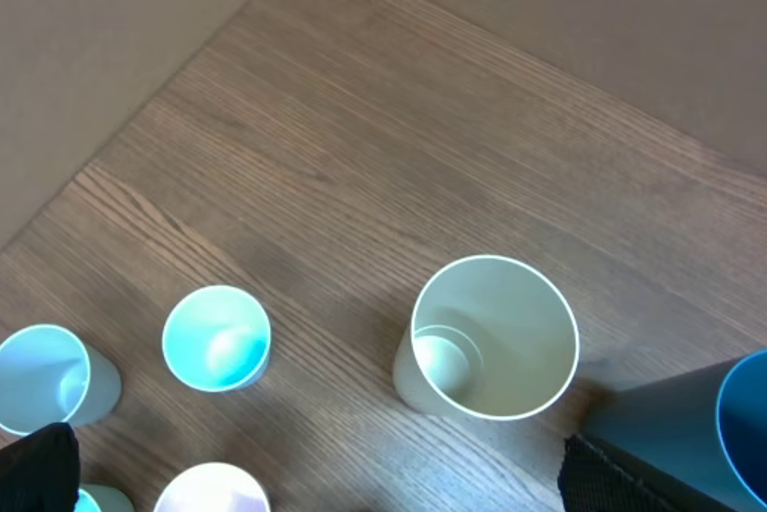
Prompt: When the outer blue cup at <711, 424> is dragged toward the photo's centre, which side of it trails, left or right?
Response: Right.

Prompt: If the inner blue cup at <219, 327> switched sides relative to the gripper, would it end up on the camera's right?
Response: Yes.

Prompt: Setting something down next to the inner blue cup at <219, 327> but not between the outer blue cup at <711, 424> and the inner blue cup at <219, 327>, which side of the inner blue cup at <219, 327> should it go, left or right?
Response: Left.

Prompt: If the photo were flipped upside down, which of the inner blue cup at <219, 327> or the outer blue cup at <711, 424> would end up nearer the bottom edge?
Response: The inner blue cup.

